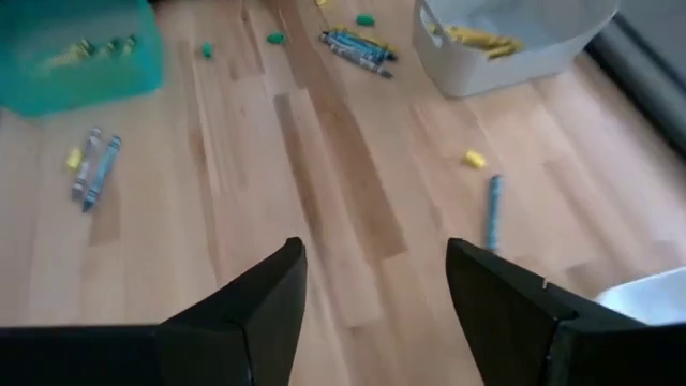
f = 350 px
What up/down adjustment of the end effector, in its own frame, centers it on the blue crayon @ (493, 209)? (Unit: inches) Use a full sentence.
The up/down move of the end effector in its own frame that lines it up with the blue crayon @ (493, 209) is 3 inches down.

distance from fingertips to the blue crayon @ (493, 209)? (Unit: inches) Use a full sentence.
The distance from the fingertips to the blue crayon @ (493, 209) is 11 inches.

